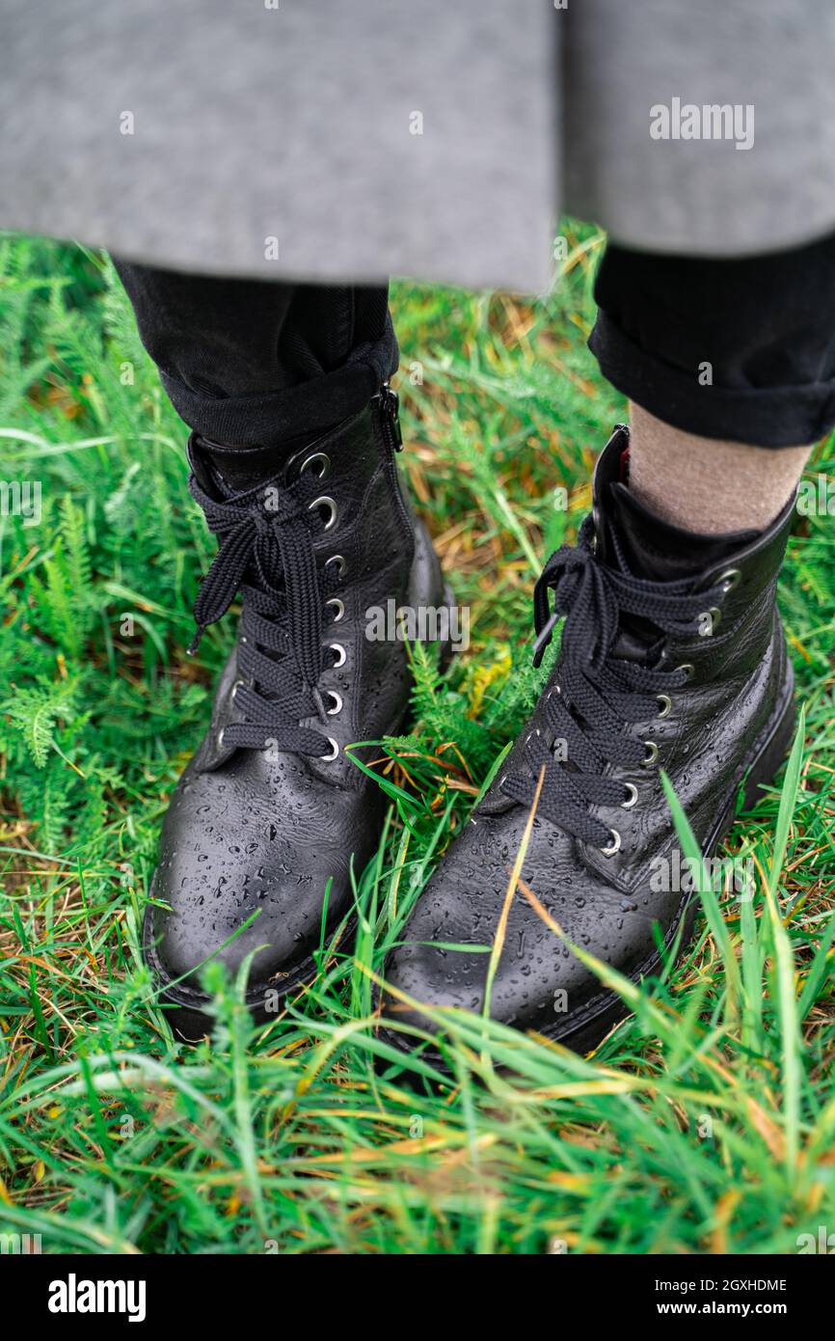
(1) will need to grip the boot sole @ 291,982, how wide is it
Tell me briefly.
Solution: roughly 8.4 cm
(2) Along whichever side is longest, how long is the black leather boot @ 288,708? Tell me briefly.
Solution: It's 33.0 cm long.
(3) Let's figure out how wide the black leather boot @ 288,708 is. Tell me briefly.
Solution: About 8.9 cm, judging by the image.
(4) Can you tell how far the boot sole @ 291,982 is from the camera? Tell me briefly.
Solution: Estimated at 61.7 cm.
